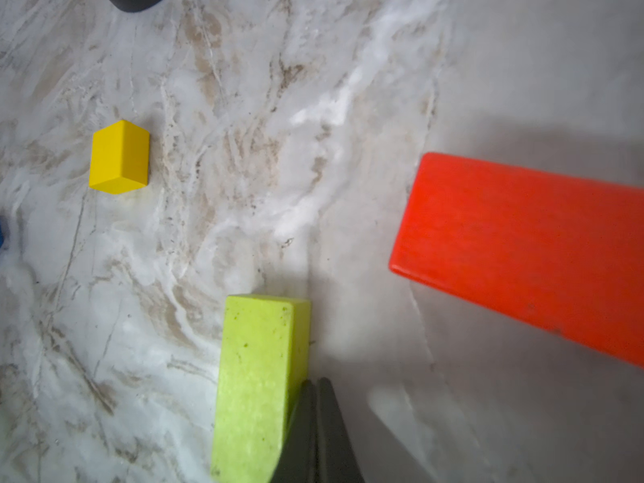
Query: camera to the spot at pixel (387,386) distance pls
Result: Close to 9 cm.
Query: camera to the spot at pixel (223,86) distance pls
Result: Close to 14 cm.
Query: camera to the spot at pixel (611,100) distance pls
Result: Close to 8 cm.
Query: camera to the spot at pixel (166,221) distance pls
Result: Close to 14 cm.
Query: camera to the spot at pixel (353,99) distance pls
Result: Close to 11 cm.
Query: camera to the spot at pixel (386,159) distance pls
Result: Close to 10 cm.
